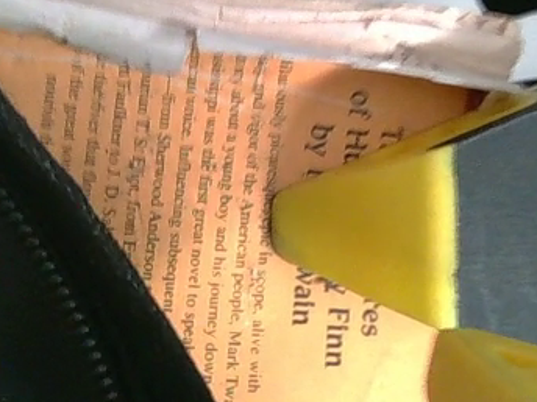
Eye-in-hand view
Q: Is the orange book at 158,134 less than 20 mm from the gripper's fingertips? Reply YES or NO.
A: NO
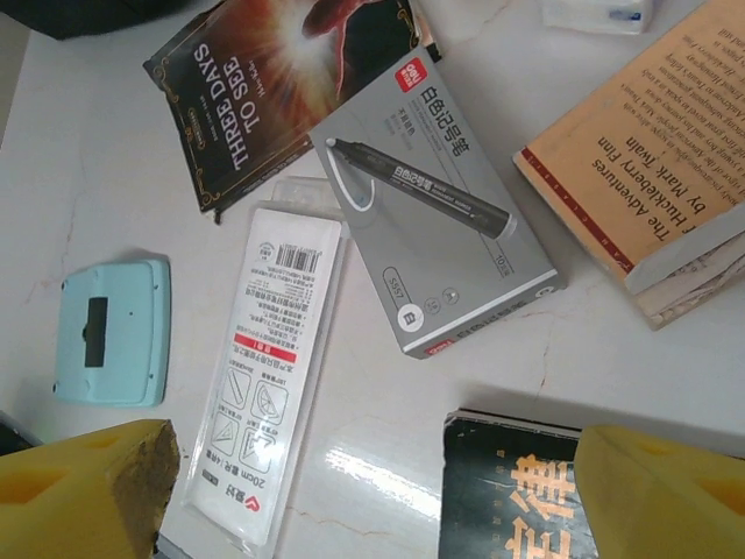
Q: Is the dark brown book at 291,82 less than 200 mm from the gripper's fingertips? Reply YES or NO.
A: NO
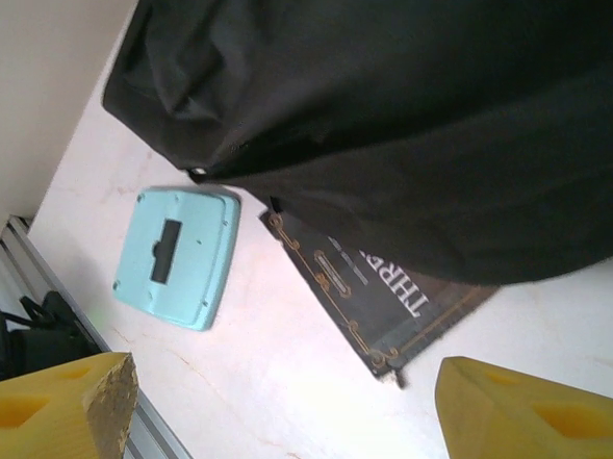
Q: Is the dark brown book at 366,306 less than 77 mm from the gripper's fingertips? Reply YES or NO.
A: NO
